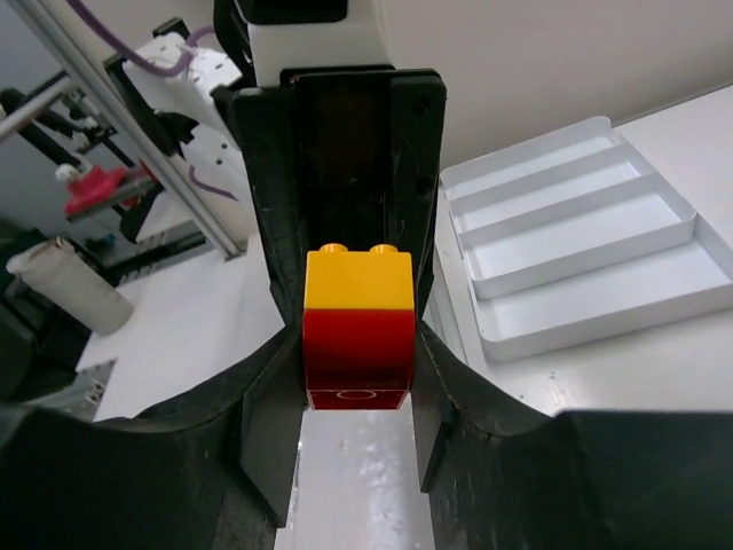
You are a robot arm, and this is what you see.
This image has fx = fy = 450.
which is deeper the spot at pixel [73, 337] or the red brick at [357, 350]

The spot at pixel [73, 337]

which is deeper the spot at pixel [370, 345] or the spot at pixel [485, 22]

The spot at pixel [485, 22]

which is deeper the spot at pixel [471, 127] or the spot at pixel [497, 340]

The spot at pixel [471, 127]

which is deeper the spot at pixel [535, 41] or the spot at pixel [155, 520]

The spot at pixel [535, 41]

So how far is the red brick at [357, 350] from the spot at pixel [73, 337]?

Around 271.9 cm

